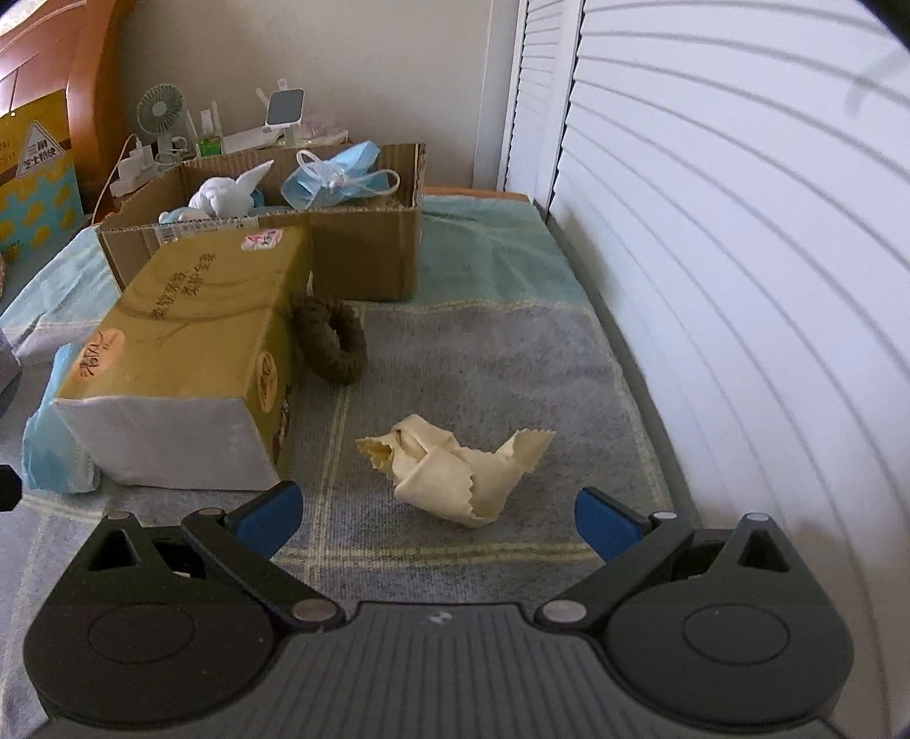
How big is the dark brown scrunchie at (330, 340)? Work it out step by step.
True span ≈ 4.6 cm
Edges: (317, 296), (347, 385)
Apparent span = sqrt((347 - 317)^2 + (385 - 296)^2) = 94 px
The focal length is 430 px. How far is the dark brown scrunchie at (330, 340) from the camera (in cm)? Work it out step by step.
Depth = focal length * true span / apparent span = 430 * 4.6 / 94 = 21.0 cm
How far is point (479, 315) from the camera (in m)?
0.246
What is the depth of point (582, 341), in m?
0.234
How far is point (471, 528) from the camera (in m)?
0.157
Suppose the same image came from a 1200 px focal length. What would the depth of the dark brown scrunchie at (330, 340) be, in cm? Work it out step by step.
Depth = focal length * true span / apparent span = 1200 * 4.6 / 94 = 58.7 cm
